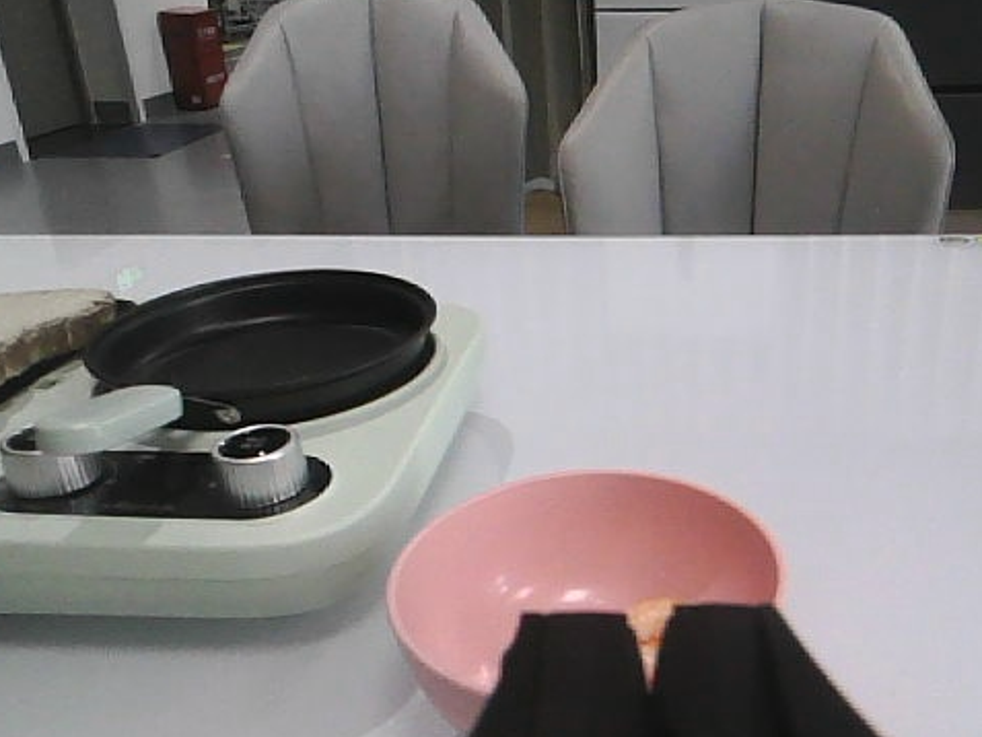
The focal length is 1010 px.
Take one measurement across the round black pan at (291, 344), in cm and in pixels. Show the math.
Physical size ~ 15.3 cm
Edges: (88, 368), (428, 332)
Apparent size = sqrt((428 - 88)**2 + (368 - 332)**2) = 342 px
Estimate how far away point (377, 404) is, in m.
0.46
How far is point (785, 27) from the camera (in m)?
1.29
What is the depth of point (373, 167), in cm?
176.7
